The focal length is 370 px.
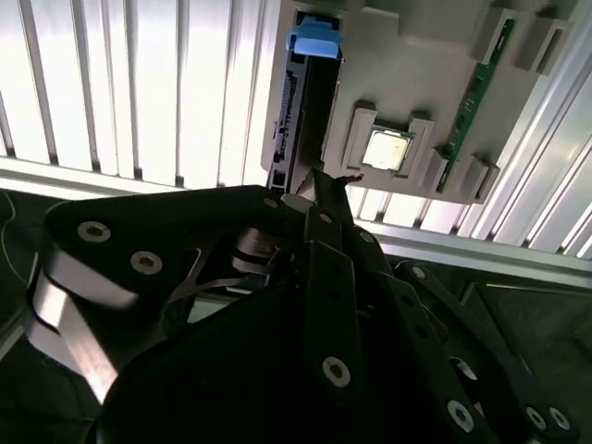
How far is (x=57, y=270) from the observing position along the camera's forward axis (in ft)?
0.228

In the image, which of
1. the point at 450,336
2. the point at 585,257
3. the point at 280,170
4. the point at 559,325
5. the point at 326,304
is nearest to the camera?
the point at 326,304

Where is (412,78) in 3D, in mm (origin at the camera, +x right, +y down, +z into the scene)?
(92, -111, 286)

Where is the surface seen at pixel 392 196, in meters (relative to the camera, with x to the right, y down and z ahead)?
(0.094, -0.022, 0.350)

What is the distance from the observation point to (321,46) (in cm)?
13.5

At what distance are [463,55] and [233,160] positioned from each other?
8.16 inches

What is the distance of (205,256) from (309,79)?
8.9 cm

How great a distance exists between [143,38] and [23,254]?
61.68 inches

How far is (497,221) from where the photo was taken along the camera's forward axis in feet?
1.187

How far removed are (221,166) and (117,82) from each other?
0.110 m

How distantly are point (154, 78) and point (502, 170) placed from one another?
0.315 metres

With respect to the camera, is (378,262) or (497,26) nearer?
(378,262)

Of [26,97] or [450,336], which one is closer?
[450,336]

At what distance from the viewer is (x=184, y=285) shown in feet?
0.315

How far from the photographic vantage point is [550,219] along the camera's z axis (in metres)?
0.357

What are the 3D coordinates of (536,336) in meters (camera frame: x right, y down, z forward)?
(0.900, 0.433, 1.346)

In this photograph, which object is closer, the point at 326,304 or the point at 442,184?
the point at 326,304

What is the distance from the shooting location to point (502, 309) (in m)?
1.278

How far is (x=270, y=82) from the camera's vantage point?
0.293m

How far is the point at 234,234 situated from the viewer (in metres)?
0.106

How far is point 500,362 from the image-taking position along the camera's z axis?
91mm

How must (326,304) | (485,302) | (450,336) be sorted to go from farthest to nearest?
1. (485,302)
2. (450,336)
3. (326,304)

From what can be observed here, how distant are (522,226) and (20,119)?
48.2 centimetres
